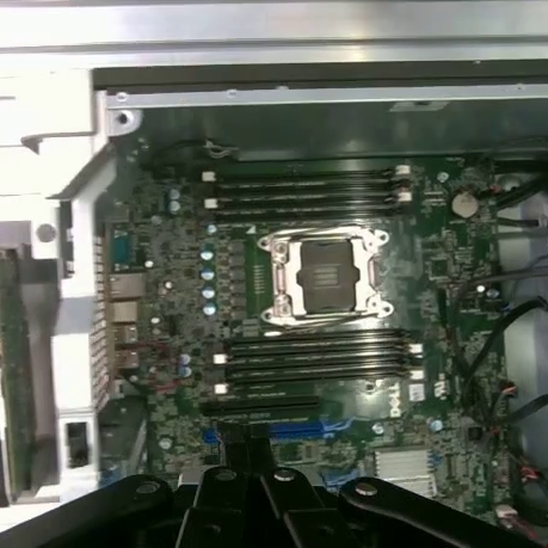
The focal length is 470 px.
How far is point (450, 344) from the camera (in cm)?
36.6
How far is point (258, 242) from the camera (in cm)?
36.2
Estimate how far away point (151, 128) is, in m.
0.26
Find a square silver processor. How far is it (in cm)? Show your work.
Location: (324, 278)
Edge pixels: (323, 228), (328, 323)
Size in the image = sqrt((328 - 323)^2 + (323 - 228)^2) = 95 px
Physical size: about 7.4 cm
Distance = focal length * physical size / size in the image = 470 * 7.4 / 95 = 36.6 cm
